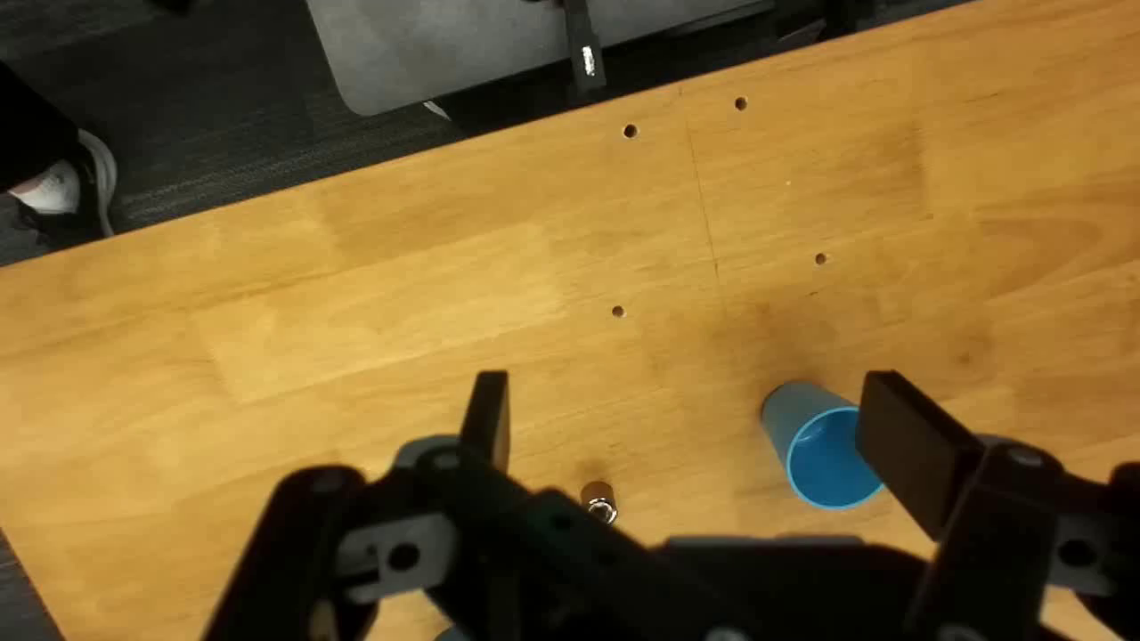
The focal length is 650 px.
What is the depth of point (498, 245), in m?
0.485
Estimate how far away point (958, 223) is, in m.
0.497
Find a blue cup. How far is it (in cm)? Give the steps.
Pixel: (823, 455)
Endpoints: (794, 381), (852, 507)
Apparent size = √((852 - 794)² + (507 - 381)²) = 139 px
Real size ≈ 10.0 cm
Depth = focal length × real size / apparent size = 650 × 10.0 / 139 = 46.8 cm
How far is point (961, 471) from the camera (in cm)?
12.3
